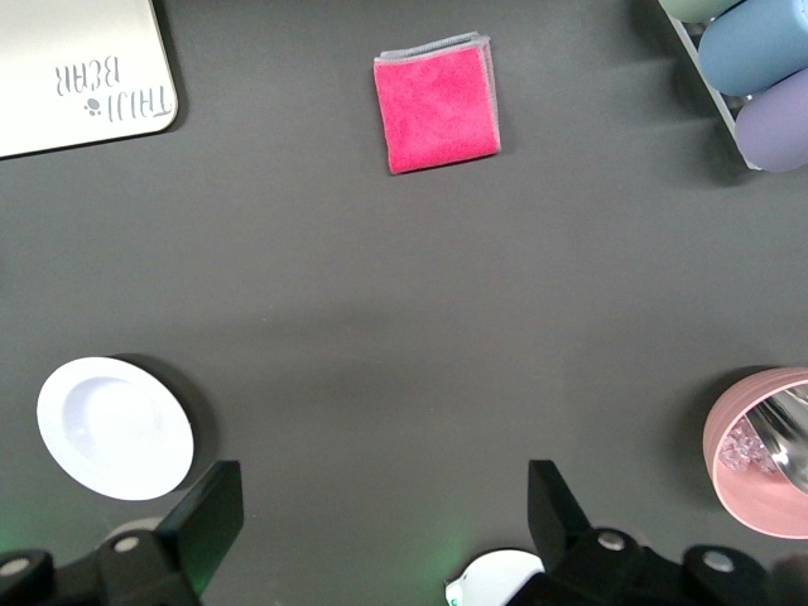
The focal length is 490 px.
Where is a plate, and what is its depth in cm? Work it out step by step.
Position in the image: (114, 426)
Endpoints: (56, 370), (174, 488)
Size in the image = sqrt((174 - 56)^2 + (488 - 370)^2) = 167 px
Real size: about 22.1 cm
Depth = focal length * real size / size in the image = 490 * 22.1 / 167 = 64.8 cm
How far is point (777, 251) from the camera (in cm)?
52.6
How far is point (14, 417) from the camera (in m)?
0.710
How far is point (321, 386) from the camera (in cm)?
63.6
